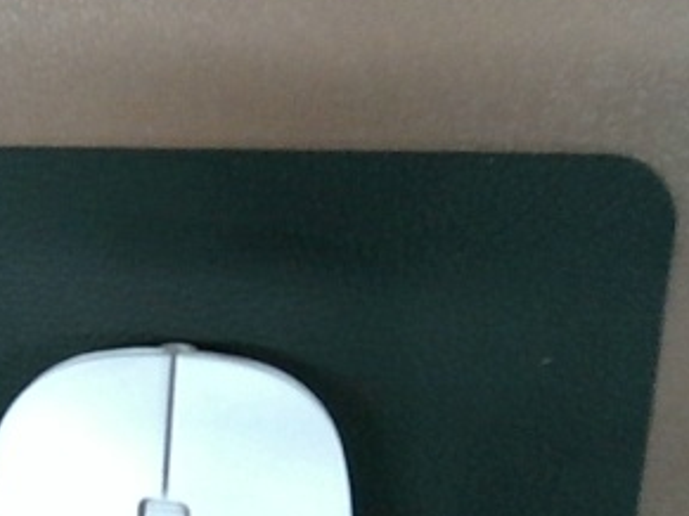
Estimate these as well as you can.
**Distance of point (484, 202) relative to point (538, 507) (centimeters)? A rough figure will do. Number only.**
5

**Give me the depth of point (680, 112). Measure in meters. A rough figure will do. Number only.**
0.15

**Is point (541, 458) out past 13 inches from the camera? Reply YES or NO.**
NO

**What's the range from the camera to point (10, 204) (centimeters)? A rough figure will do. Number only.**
14

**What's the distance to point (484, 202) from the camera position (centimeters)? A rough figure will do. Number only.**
15

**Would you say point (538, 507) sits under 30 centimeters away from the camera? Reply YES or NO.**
YES

